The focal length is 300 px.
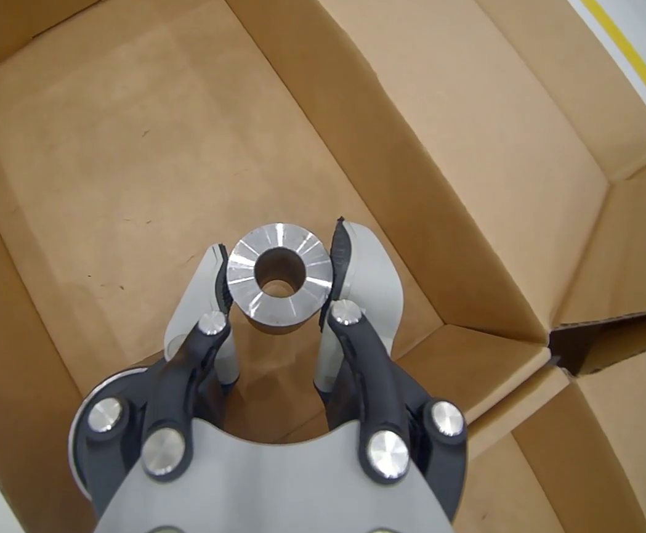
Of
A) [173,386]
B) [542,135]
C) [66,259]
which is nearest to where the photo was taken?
[173,386]

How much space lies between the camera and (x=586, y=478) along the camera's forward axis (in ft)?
0.491

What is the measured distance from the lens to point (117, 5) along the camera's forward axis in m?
0.166

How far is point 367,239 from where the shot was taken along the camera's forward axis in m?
0.113

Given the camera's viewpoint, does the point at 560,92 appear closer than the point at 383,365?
No

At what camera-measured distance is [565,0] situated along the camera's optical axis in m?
0.221

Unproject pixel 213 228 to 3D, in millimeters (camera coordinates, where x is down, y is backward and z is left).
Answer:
(-22, -169, 66)

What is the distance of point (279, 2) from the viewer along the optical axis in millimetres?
136

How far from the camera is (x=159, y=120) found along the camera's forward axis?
0.167 meters

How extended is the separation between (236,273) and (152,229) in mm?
92

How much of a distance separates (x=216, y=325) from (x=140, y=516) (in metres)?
0.046

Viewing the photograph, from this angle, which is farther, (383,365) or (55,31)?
(55,31)

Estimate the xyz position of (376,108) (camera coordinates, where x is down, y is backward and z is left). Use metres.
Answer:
(-0.070, -0.129, -0.023)

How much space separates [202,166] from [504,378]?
184mm

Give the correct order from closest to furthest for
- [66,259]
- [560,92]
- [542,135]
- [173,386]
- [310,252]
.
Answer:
[173,386] → [310,252] → [66,259] → [542,135] → [560,92]

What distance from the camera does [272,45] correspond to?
0.165 m

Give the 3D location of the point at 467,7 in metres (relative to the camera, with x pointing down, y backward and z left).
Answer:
(-0.194, -0.210, -0.109)

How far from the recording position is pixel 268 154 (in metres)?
0.176

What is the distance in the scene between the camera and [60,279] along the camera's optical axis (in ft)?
0.505

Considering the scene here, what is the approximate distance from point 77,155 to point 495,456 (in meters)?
0.314

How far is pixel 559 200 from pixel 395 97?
10.7 cm

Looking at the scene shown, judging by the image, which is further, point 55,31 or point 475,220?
point 55,31

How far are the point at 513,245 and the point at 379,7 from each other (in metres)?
0.131
